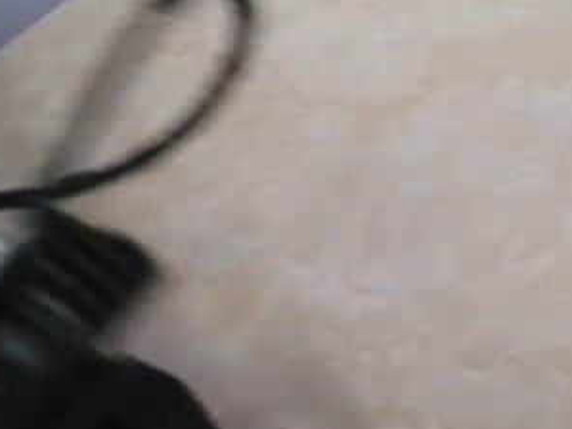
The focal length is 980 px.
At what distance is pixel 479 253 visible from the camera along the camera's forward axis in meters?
0.340

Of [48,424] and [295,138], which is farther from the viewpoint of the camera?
[295,138]

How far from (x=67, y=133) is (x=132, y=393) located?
30.0cm

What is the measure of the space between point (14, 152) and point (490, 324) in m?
0.305

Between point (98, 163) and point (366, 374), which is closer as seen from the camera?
point (366, 374)

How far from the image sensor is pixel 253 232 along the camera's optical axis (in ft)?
1.308

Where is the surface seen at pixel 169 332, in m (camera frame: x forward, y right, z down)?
(0.381, -0.046, 0.046)

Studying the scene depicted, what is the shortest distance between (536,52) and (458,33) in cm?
4.3

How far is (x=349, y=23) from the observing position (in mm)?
468

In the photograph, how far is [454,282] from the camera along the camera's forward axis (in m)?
0.336

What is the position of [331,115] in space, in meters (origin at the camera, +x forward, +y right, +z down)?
(0.426, 0.020, -0.043)

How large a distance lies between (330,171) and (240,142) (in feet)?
0.187

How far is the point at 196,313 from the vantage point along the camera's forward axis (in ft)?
1.253

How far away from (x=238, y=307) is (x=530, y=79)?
0.490 feet

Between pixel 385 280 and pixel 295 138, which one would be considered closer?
pixel 385 280

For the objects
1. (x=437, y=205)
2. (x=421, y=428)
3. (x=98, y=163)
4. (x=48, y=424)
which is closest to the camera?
(x=48, y=424)

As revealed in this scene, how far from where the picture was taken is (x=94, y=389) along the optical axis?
9.06 inches

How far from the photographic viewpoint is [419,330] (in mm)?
329

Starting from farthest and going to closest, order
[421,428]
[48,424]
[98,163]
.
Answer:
[98,163]
[421,428]
[48,424]

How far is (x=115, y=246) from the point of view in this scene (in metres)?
0.165

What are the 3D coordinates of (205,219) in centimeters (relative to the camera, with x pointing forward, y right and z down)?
(41.7, -3.4, 0.2)

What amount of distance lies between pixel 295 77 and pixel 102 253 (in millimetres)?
304

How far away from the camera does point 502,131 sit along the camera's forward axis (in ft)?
1.231
